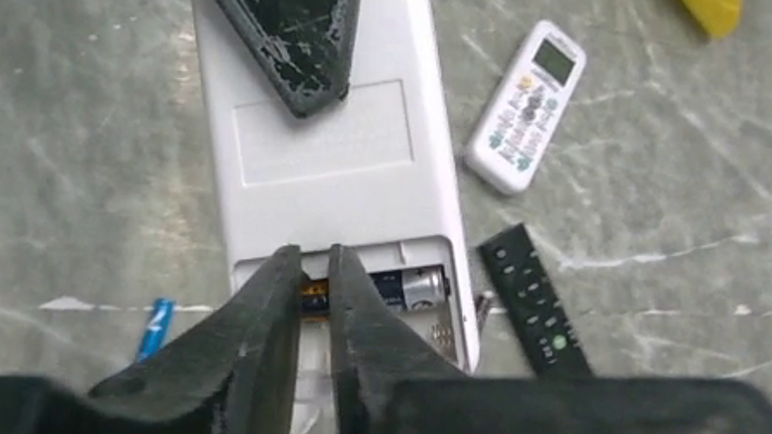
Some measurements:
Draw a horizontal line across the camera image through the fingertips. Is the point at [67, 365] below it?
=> yes
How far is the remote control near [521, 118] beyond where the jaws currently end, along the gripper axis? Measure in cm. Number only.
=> 25
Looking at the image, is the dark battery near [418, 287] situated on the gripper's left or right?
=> right
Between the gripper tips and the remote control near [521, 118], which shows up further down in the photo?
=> the gripper tips
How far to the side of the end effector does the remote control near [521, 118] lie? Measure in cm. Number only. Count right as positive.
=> +13
